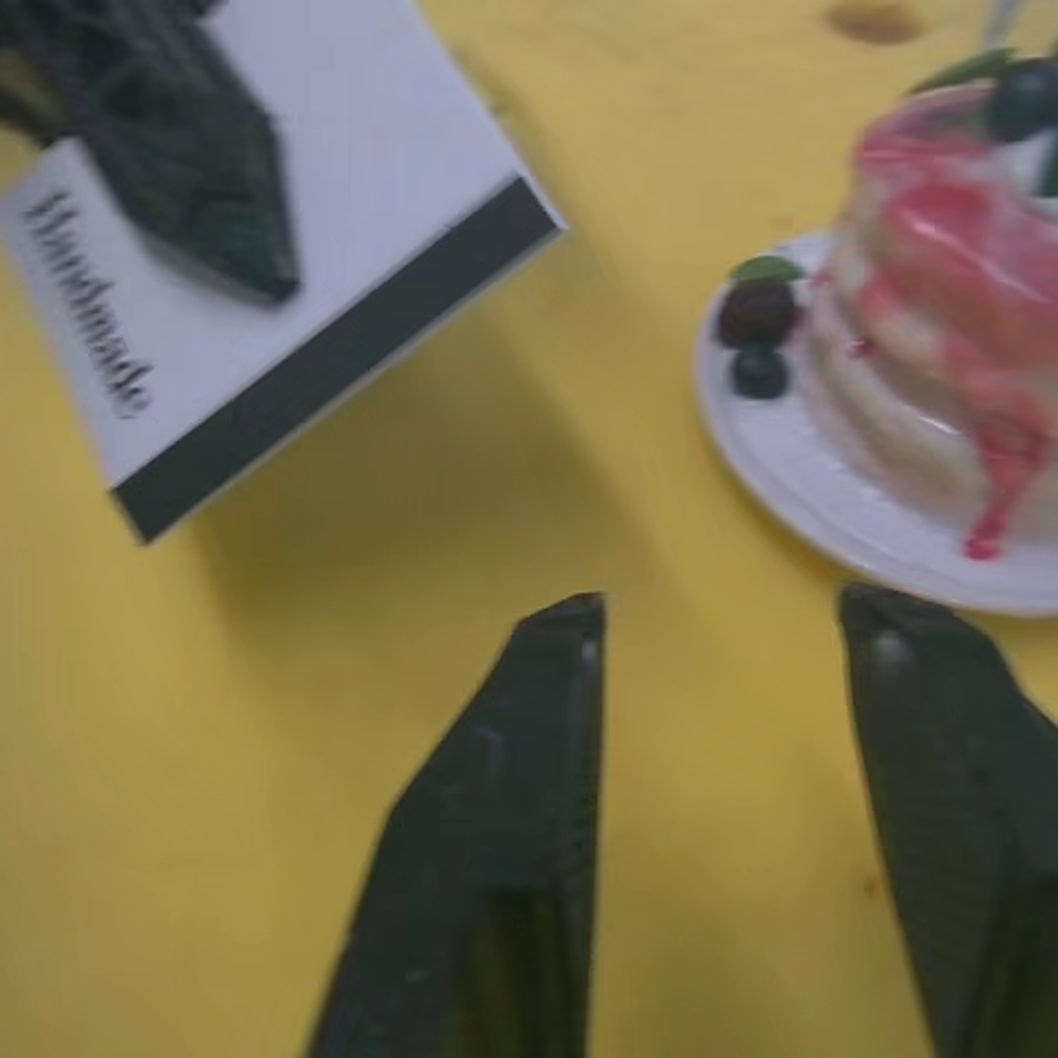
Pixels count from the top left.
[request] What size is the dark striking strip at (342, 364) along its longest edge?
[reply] 8.1 cm
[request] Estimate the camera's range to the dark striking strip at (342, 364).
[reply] 13.0 cm
